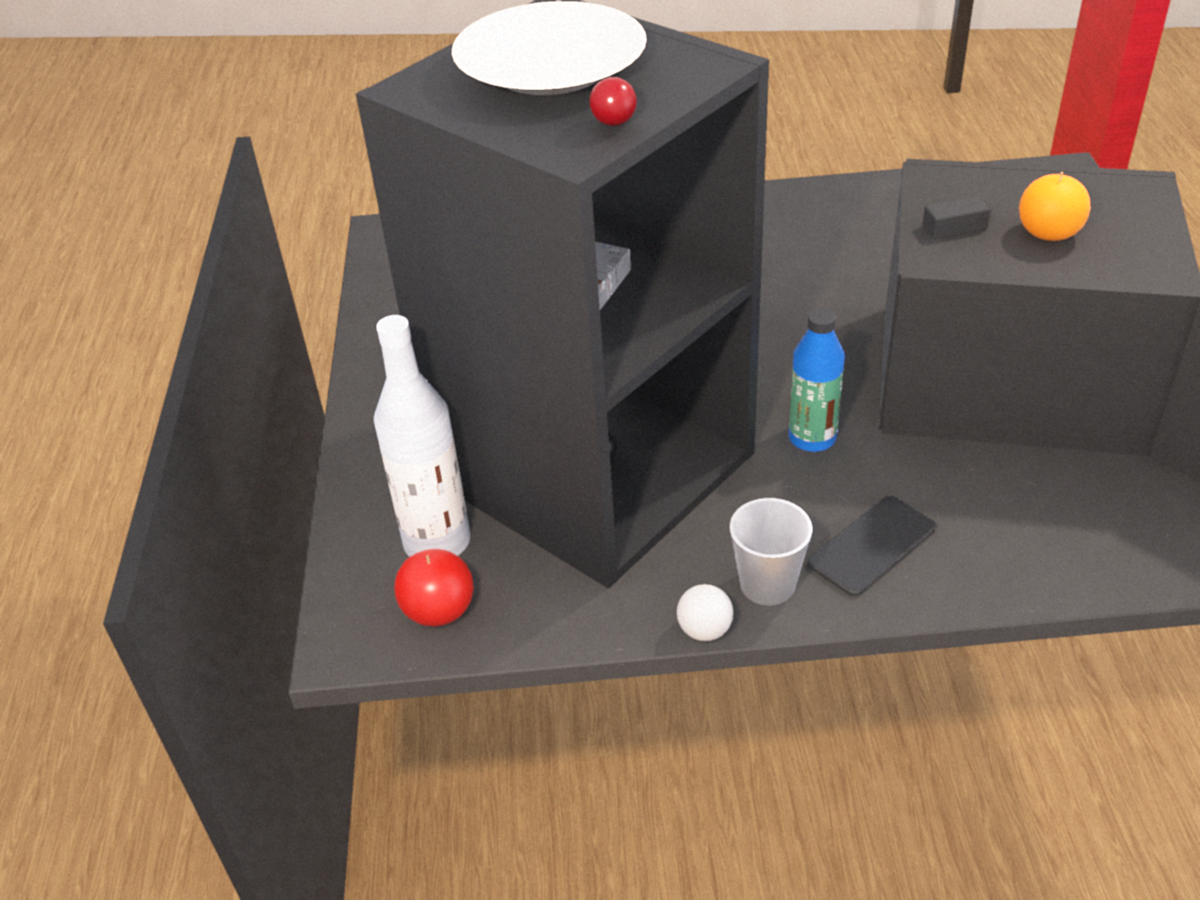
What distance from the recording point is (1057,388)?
143.1cm

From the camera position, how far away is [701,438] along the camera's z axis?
4.960 feet

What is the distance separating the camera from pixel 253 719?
5.234 ft

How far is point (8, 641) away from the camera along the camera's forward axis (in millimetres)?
2458

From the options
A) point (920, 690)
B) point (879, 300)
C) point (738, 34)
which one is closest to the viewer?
point (879, 300)

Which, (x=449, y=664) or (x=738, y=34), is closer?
(x=449, y=664)

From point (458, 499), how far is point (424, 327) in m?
0.190

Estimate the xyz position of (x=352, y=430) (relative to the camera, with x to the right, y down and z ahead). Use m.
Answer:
(-0.306, -0.024, 1.580)

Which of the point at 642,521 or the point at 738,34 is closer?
the point at 642,521

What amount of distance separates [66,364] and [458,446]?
6.675ft

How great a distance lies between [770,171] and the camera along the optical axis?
3565 mm

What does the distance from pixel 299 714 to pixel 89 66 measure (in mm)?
3232

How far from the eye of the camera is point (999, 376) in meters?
1.435

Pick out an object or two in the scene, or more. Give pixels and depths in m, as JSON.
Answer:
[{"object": "cup", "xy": [769, 537], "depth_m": 1.356}, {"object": "plate", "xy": [549, 46], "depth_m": 1.210}]

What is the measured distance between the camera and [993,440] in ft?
4.919

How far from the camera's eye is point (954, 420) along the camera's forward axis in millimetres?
1490

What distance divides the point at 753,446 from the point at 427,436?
41.3 centimetres

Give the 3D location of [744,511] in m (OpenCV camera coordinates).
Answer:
(0.150, 0.064, 1.326)
